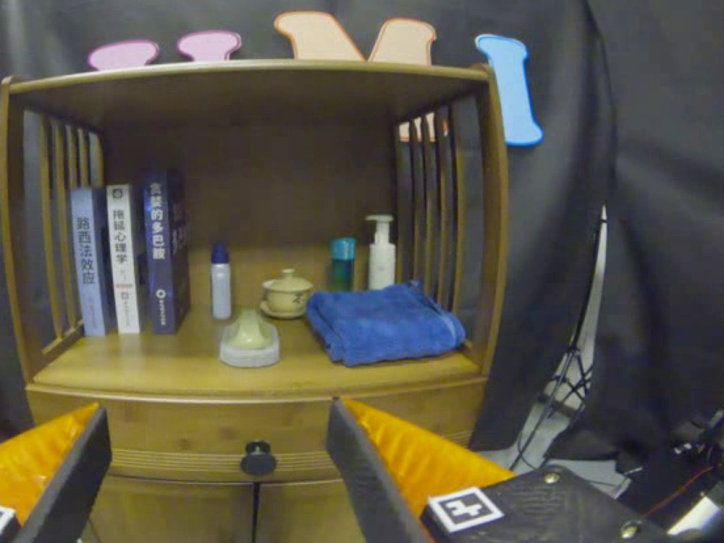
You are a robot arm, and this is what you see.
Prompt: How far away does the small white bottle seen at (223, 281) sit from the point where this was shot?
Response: 26.2 inches

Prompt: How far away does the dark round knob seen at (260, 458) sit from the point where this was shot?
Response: 16.3 inches

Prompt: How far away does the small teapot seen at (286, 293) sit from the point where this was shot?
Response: 26.6 inches

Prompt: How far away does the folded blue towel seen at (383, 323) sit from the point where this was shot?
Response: 21.0 inches

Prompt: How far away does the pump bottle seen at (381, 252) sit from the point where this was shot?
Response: 28.5 inches

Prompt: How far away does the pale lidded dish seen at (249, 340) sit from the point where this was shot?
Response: 19.8 inches

